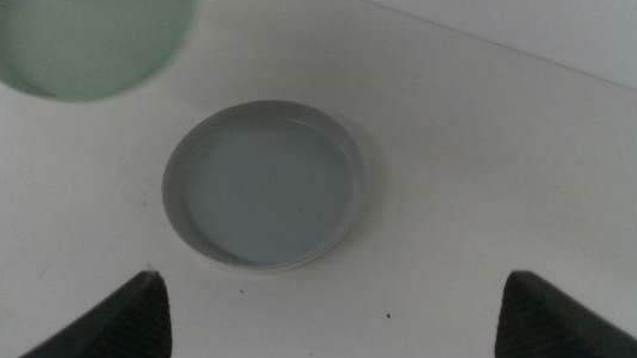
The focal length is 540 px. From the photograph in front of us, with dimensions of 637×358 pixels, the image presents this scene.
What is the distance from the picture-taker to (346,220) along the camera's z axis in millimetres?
476

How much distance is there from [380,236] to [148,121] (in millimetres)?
270

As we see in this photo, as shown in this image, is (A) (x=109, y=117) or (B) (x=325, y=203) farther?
(A) (x=109, y=117)

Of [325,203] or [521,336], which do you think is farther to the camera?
[325,203]

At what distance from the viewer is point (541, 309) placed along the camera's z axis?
3.95 inches

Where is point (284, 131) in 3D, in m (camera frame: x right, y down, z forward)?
(-0.034, -0.047, 0.541)

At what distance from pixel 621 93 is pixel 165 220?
1.525 ft

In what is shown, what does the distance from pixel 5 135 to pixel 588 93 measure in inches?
23.61

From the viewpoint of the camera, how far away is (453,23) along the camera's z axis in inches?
24.04

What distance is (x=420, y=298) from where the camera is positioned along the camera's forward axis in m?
0.447

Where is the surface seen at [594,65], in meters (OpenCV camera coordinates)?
(0.281, -0.116, 0.561)

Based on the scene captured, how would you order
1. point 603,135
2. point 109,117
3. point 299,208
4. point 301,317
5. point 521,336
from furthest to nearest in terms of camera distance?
point 109,117, point 603,135, point 299,208, point 301,317, point 521,336

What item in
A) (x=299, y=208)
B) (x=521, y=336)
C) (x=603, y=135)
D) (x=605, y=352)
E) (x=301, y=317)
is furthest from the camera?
(x=603, y=135)

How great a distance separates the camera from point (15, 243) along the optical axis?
1.613 ft

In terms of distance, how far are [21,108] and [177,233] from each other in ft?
0.870

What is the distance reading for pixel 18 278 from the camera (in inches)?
18.61

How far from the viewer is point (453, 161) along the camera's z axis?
519 mm

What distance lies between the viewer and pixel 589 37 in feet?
1.772

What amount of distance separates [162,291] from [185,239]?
1.172ft

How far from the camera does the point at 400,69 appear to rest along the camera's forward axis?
23.19 inches

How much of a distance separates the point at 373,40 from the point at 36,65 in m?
0.351

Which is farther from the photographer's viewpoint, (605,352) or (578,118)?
(578,118)

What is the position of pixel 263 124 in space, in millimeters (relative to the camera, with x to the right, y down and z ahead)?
(-55, -55, 547)
